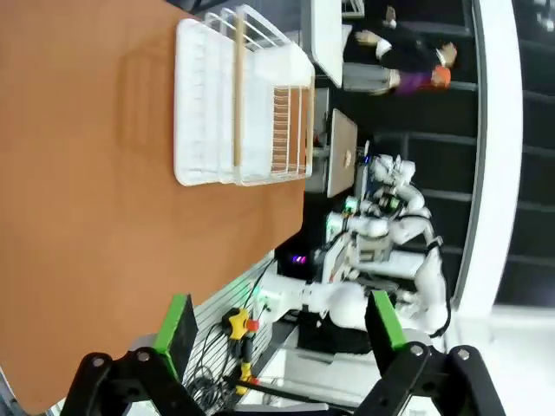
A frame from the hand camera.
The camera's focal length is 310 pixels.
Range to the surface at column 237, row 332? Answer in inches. 36.5
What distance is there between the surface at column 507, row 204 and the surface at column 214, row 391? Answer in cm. 483.0
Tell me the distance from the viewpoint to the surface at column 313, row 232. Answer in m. 2.238
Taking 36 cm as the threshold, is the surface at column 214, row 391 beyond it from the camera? Yes
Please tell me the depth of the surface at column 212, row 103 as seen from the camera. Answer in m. 0.599
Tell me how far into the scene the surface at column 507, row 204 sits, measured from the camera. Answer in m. 3.891
